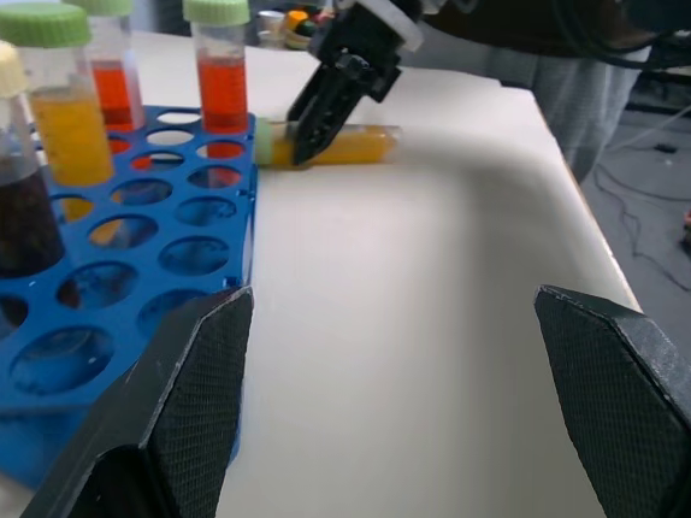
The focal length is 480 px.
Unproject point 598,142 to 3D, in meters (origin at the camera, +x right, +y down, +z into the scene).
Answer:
(0.413, -0.190, 0.766)

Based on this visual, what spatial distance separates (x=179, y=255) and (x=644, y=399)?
0.18 meters

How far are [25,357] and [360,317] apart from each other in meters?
0.14

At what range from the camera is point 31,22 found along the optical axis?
0.18 m

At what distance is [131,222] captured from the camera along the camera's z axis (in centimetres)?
21.4

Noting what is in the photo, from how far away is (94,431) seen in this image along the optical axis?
0.06 meters

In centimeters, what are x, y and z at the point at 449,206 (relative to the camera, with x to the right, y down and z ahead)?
(7.4, -3.7, 33.6)

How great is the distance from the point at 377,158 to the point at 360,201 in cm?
6.7

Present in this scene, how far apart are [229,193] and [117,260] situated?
6.7cm

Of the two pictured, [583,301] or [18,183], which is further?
[18,183]

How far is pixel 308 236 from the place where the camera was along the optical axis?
11.39 inches

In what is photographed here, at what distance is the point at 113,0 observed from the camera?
0.822 ft

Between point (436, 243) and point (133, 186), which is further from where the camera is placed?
point (436, 243)

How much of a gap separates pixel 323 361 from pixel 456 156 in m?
0.27

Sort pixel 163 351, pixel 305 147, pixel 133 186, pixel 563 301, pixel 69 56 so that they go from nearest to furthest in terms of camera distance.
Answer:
pixel 163 351 → pixel 563 301 → pixel 69 56 → pixel 133 186 → pixel 305 147

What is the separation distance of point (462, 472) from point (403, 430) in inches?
1.03

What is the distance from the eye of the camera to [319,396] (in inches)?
7.59

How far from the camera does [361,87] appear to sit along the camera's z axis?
12.75 inches

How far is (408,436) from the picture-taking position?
0.594 feet

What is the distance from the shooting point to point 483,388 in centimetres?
20.3

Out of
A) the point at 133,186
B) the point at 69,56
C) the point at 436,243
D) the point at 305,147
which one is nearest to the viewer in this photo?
the point at 69,56

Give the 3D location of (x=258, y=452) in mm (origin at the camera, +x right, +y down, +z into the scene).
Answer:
(-31, 70, 171)

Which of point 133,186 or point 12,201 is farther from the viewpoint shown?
point 133,186
